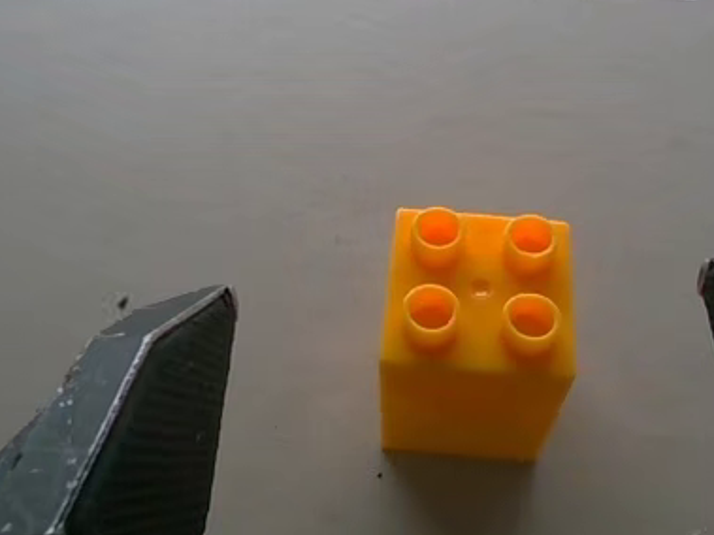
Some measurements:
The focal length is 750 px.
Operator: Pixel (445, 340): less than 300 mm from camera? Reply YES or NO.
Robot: YES
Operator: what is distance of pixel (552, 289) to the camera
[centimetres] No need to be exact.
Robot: 12
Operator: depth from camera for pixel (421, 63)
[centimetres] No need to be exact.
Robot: 22
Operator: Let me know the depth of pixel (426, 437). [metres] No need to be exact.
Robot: 0.14
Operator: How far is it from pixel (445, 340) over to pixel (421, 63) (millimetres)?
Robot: 124
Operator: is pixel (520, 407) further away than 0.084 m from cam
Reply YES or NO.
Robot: YES
